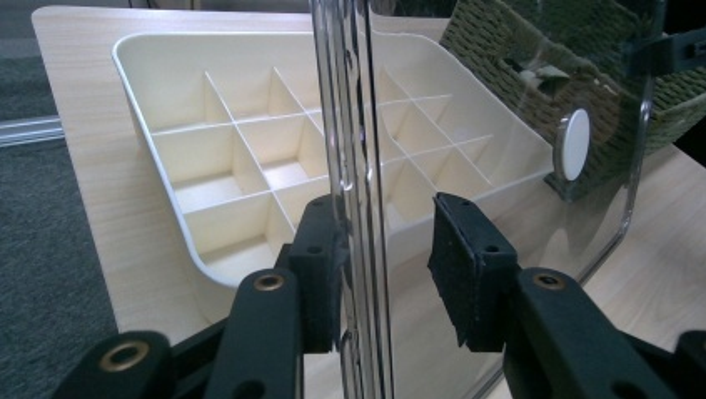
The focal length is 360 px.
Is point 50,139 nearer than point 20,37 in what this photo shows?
Yes

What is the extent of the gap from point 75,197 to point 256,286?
42.53 inches

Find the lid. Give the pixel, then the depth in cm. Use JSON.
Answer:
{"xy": [359, 101], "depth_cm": 7.4}

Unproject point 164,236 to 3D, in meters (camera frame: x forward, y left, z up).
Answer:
(0.236, 0.123, -0.024)

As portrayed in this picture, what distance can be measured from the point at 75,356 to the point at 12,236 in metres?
0.330

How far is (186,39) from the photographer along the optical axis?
25.1 centimetres

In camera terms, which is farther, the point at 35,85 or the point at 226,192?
the point at 35,85

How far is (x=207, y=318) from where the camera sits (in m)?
0.205

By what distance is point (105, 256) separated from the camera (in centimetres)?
21.7

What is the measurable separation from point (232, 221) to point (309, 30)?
1.130ft

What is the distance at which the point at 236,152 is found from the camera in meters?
0.262

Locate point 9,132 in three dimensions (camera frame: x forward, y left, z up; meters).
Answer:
(0.943, 0.897, 0.174)

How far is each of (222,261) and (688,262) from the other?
0.487m

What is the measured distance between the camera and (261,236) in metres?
0.252

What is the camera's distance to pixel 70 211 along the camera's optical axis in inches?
34.74

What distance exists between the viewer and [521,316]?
0.067 meters

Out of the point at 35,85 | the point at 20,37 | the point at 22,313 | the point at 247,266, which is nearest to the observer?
the point at 247,266

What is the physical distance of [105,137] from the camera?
0.270 metres

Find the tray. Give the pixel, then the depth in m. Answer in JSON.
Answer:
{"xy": [167, 75], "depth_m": 0.261}
